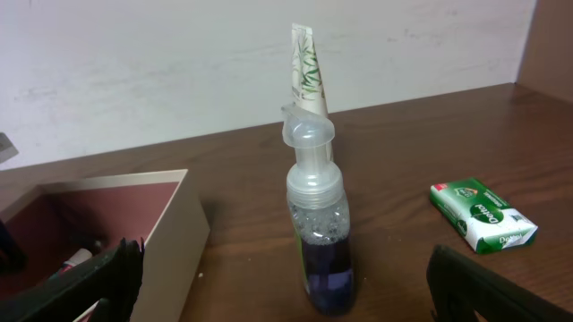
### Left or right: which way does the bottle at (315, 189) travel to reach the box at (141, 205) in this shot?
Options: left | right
left

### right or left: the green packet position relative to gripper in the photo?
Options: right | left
right

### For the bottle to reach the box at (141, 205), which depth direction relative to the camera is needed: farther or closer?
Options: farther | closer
farther

